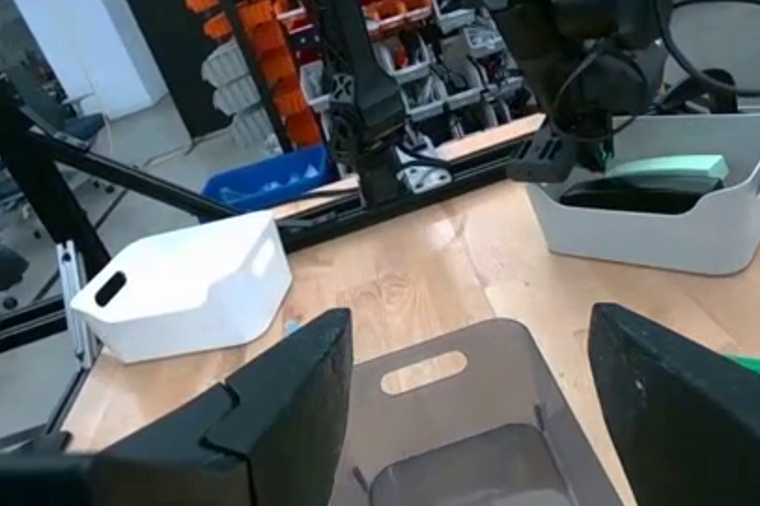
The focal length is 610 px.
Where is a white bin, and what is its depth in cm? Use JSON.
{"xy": [182, 322], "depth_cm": 57.3}
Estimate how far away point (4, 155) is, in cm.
65.1
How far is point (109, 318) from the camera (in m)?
0.590
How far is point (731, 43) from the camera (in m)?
3.470
